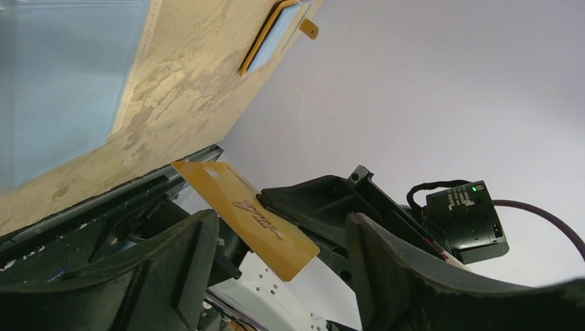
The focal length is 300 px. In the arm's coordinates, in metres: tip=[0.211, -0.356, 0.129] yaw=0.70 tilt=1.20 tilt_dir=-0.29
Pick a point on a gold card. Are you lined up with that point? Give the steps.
Gold card: at (283, 246)
Where the gripper would land if lowered vertically: (87, 84)
Offset right in the picture ≈ -0.013 m, ignoring height (the point only appears right of the landing spot because of the viewpoint)
Offset up in the picture ≈ -0.002 m
Picture right, in the arm's axes = (cos(yaw), sin(yaw)) = (cos(0.70), sin(0.70)) = (0.765, 0.644)
Picture up, in the arm's axes = (-sin(yaw), cos(yaw)) = (-0.644, 0.765)
Move = offset right × picture right + offset up × picture up = -0.013 × (0.765, 0.644) + (-0.002) × (-0.644, 0.765) = (-0.009, -0.010) m
Goal = tip + move = (0.211, -0.356) + (-0.009, -0.010) = (0.202, -0.366) m
Length of the move = √((-0.009)² + (-0.010)²) = 0.013 m
Lined up (within 0.02 m)? 0.013 < 0.02, so yes
